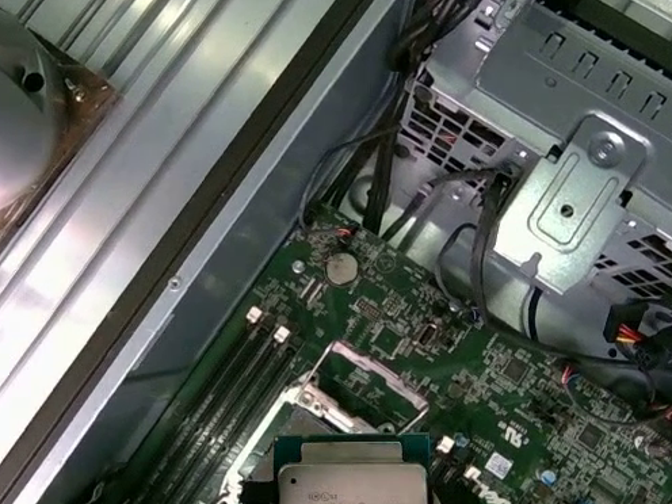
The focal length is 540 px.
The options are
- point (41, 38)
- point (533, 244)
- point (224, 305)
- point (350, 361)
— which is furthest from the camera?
point (41, 38)

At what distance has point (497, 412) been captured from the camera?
1.068 ft

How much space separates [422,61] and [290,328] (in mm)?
170

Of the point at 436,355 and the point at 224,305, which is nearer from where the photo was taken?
the point at 224,305

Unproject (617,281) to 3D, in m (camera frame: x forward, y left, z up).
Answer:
(0.343, -0.177, -0.019)

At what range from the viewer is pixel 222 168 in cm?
19.6

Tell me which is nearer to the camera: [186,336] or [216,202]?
[216,202]

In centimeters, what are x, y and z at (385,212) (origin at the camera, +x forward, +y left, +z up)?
(36.2, -3.3, 2.6)

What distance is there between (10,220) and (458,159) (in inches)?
11.90

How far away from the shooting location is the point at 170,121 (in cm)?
37.8

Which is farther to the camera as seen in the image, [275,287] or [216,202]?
[275,287]

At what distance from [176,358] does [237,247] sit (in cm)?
7.2

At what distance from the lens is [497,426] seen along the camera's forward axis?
324 mm

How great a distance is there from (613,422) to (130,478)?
0.293m

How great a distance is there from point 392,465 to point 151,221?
10.86 inches

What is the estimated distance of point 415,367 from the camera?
0.330 m

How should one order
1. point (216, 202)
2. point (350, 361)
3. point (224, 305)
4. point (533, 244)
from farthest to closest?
point (350, 361) → point (224, 305) → point (533, 244) → point (216, 202)

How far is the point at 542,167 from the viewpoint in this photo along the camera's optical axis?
26.5 cm

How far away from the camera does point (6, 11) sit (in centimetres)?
35.9

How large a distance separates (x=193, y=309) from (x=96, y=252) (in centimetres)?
15.2

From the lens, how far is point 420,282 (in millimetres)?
339

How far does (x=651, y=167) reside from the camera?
265 mm

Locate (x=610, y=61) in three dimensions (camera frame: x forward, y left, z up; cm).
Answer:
(27.3, -13.6, 9.4)
